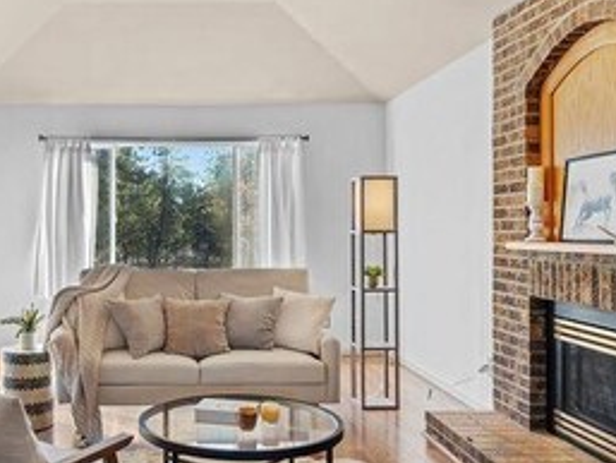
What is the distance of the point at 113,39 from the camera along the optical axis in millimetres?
6391

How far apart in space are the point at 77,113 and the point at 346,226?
9.10 ft

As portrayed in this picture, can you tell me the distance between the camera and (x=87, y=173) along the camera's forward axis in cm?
729

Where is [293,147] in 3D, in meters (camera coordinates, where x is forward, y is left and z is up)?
(7.63, 0.16, 0.79)

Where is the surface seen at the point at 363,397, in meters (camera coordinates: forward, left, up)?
(5.36, -0.34, -1.09)

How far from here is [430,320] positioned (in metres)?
6.38

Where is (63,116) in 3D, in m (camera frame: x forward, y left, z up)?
(7.34, 2.32, 1.09)

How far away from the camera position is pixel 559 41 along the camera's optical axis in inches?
164

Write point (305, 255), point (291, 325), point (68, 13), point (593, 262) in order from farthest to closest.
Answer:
point (305, 255) > point (68, 13) > point (291, 325) > point (593, 262)

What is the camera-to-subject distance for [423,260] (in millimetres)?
6615

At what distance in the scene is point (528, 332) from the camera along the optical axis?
452 cm

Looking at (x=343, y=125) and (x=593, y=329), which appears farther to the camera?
(x=343, y=125)

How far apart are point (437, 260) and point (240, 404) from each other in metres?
2.93

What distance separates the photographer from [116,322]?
4740mm

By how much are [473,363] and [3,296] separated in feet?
14.1

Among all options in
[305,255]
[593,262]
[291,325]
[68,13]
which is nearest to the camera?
[593,262]

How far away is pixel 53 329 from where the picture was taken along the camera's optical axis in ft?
14.7

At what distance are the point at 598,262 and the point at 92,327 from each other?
266cm

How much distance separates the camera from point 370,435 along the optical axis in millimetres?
4789

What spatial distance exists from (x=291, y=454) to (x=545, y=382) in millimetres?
1935

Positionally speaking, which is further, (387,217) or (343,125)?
(343,125)

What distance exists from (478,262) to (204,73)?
2.91 metres

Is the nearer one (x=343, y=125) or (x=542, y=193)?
(x=542, y=193)
